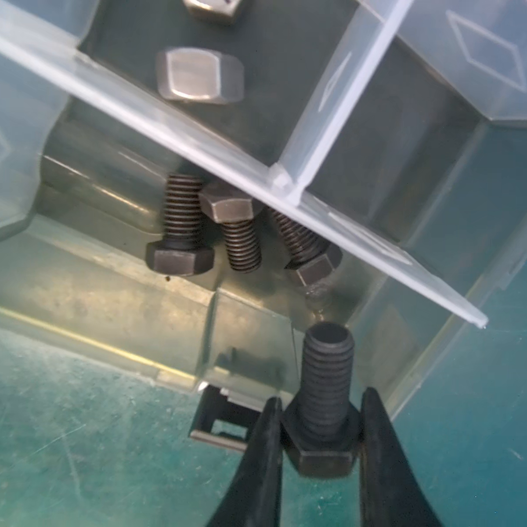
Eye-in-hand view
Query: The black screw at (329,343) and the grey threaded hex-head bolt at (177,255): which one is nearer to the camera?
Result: Going with the black screw.
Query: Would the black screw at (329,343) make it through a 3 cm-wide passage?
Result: yes
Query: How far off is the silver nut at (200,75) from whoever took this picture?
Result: Around 9 cm.
